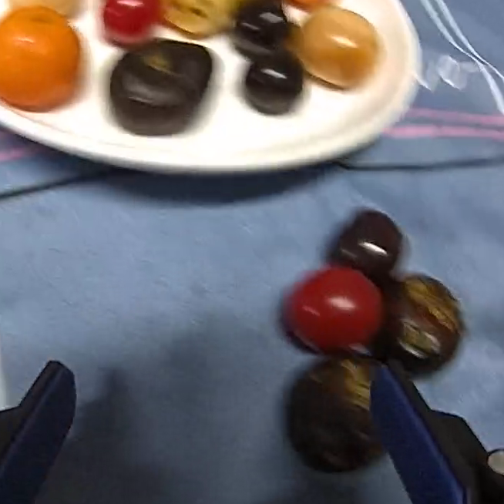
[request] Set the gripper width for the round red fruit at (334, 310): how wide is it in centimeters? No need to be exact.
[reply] I'd estimate 3 centimetres.
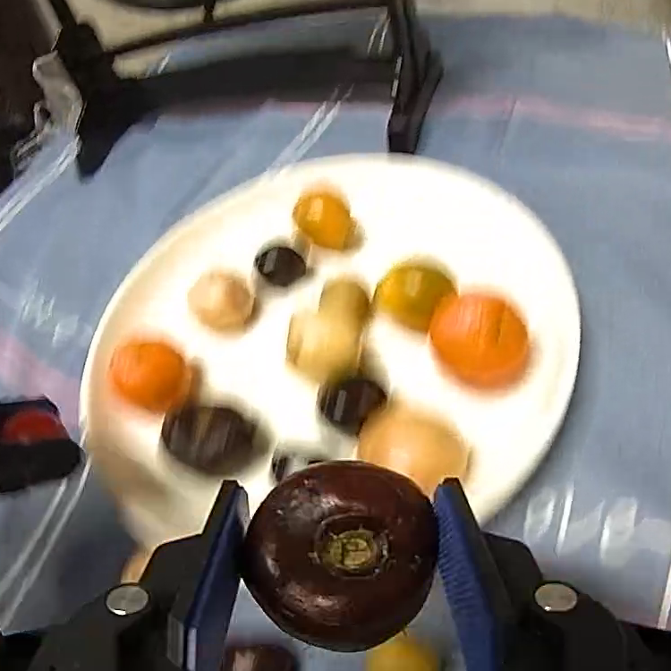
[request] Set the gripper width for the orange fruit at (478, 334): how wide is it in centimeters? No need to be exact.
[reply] I'd estimate 4 centimetres.
